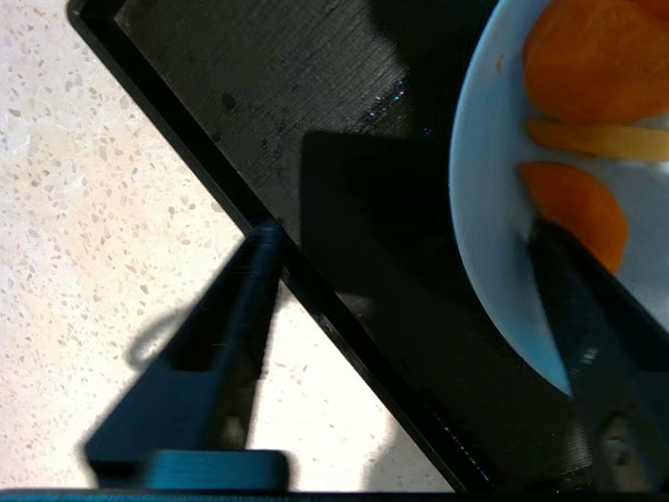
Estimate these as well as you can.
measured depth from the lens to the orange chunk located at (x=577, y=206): 4.9 inches
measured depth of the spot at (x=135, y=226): 7.9 inches
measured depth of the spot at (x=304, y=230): 6.7 inches
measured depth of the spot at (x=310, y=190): 6.5 inches
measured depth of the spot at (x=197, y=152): 6.6 inches
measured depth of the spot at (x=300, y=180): 6.5 inches
